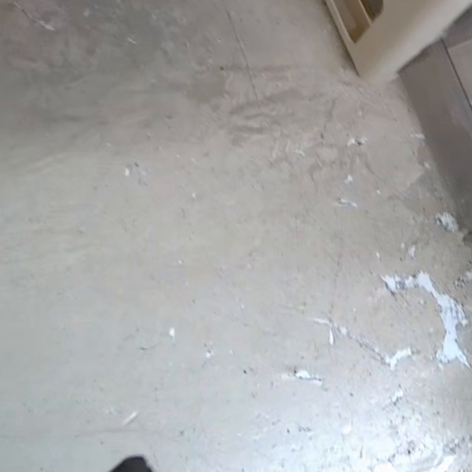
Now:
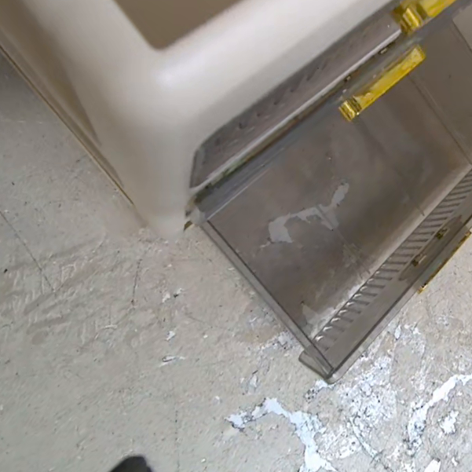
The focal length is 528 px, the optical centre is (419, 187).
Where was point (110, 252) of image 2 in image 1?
[312, 82]
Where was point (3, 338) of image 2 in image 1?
[207, 131]
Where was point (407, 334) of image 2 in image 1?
out of view
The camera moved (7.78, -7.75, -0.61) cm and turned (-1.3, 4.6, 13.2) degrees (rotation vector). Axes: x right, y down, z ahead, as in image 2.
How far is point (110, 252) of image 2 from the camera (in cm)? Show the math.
Same point in image 1: (312, 82)
Lens distortion: small, but non-square pixels can throw off triangulation
Estimated depth ~ 29.4 cm
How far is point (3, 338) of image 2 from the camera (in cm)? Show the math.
Same point in image 1: (207, 131)
Lens distortion: small, but non-square pixels can throw off triangulation
Estimated depth ~ 26.9 cm
